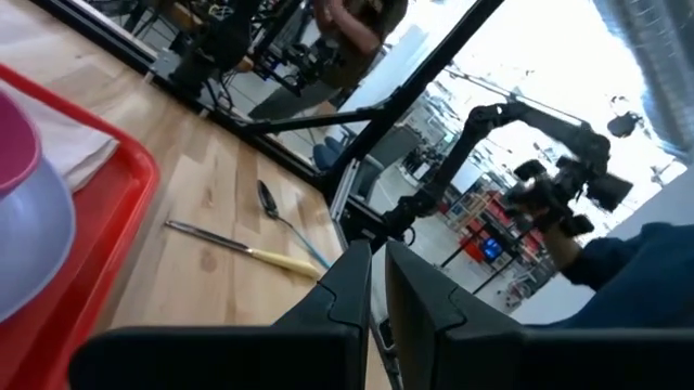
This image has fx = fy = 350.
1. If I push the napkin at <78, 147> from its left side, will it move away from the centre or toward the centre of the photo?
Toward the centre.
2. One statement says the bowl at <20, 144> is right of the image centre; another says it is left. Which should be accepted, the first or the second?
The second.
